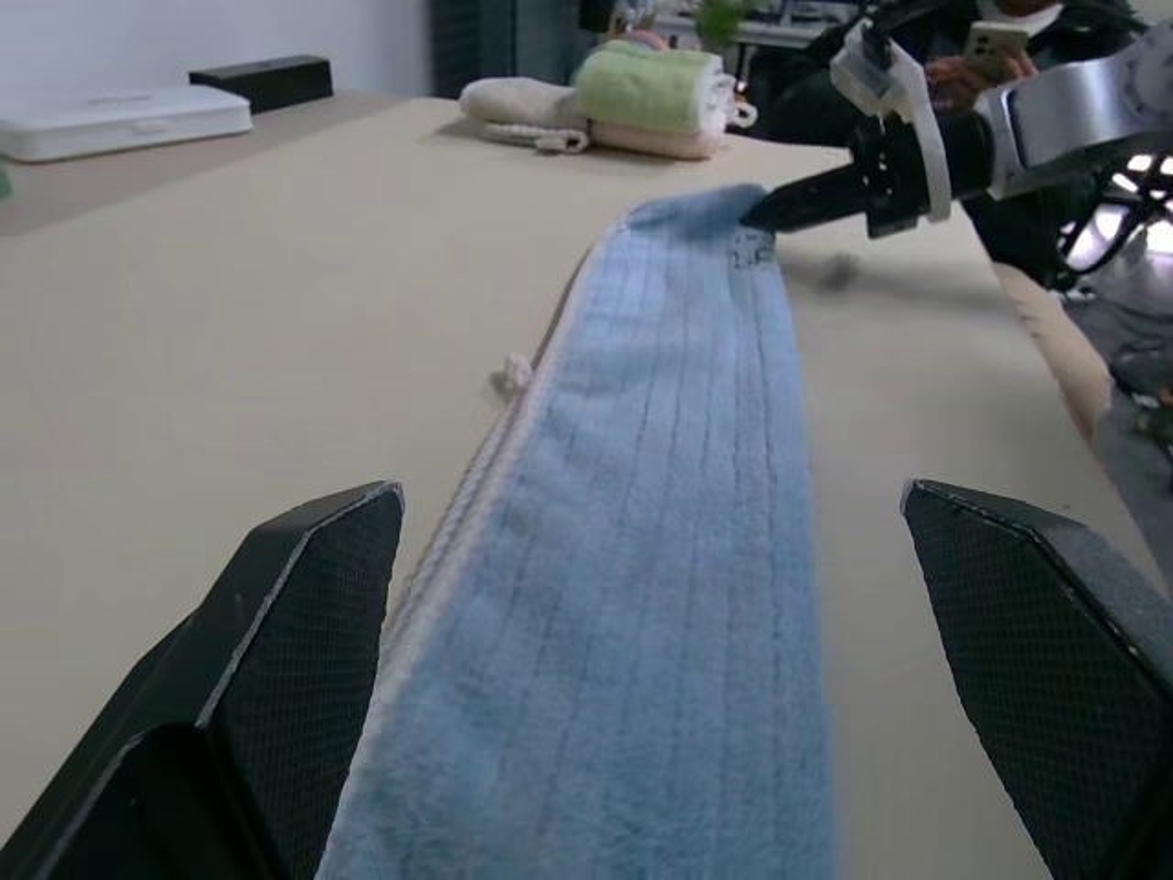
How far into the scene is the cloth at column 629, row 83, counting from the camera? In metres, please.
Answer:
0.651 meters
